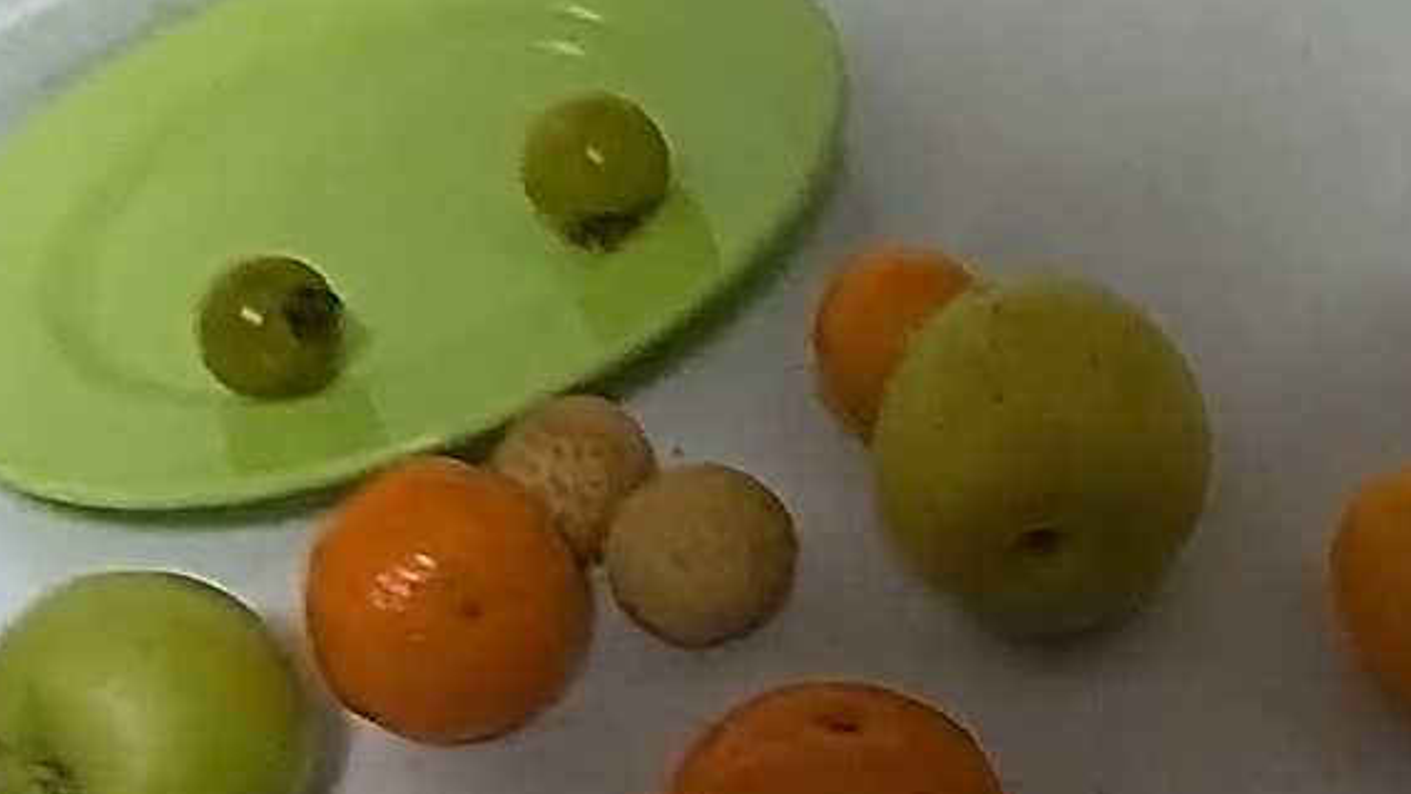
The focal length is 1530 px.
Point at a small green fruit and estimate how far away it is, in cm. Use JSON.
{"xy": [596, 165], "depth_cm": 29.7}
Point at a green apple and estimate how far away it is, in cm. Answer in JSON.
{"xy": [1038, 424], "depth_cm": 19.7}
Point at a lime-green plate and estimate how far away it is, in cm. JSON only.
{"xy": [347, 108], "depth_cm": 37.7}
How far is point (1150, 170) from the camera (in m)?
0.301
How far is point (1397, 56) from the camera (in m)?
0.317
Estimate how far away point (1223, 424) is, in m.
0.246
